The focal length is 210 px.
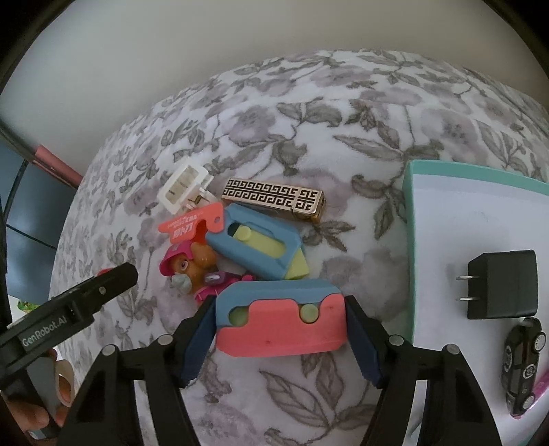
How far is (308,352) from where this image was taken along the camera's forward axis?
0.324 feet

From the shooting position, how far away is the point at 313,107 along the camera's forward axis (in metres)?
0.18

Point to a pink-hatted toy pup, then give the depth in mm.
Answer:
(192, 268), 133 mm

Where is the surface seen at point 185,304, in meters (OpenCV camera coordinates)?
(-0.078, 0.053, 0.161)

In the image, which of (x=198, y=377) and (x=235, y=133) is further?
(x=235, y=133)

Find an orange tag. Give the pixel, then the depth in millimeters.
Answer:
[192,226], 152 millimeters

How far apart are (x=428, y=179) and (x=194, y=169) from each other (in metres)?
0.19

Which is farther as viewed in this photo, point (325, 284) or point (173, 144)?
point (173, 144)

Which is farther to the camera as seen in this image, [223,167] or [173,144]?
[173,144]

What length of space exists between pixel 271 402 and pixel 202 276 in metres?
0.10

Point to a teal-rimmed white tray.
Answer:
(408, 219)

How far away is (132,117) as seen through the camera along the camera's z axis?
1.463 ft

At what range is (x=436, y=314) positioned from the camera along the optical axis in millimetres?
97

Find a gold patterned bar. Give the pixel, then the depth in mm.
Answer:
(275, 195), 146 mm

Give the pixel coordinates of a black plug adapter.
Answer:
(504, 285)

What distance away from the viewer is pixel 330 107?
16.9 centimetres

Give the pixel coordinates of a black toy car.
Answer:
(522, 364)

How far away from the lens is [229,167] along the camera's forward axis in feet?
0.62

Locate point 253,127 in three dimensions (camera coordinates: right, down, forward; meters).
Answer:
(-0.026, -0.122, 0.199)

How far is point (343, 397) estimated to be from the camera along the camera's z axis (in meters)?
0.10

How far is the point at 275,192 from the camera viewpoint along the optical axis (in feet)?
0.48

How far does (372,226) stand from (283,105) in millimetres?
163

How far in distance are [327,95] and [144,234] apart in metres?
0.26
